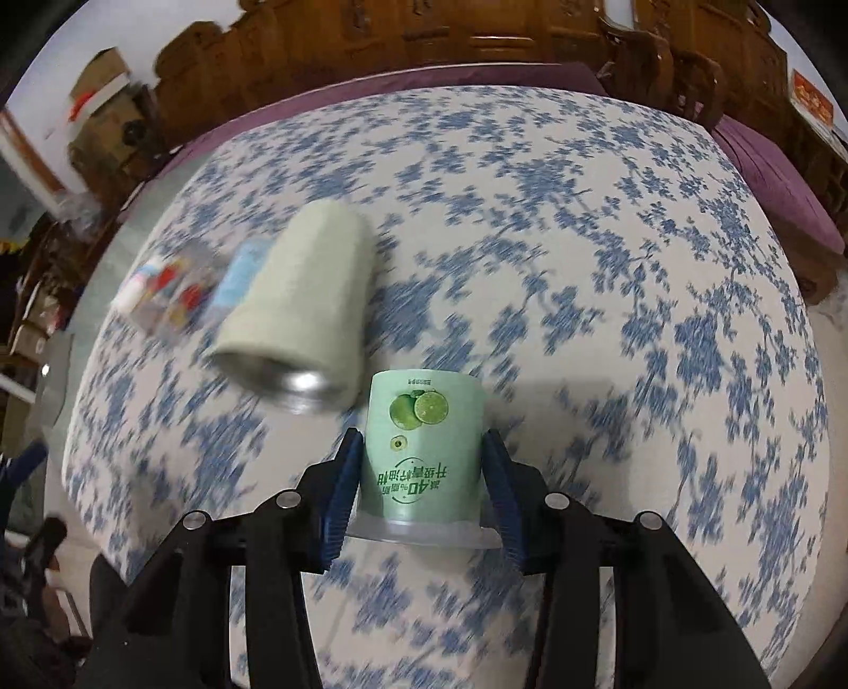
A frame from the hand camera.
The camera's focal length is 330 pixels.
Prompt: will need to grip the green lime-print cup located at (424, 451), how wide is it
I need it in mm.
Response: Approximately 41 millimetres.

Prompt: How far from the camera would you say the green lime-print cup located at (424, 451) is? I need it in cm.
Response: Somewhere near 10.5 centimetres.

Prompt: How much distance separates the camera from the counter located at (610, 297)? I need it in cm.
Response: Roughly 20.6 centimetres from the viewpoint.

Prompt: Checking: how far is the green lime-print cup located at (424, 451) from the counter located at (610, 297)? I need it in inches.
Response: approx 7.3 inches

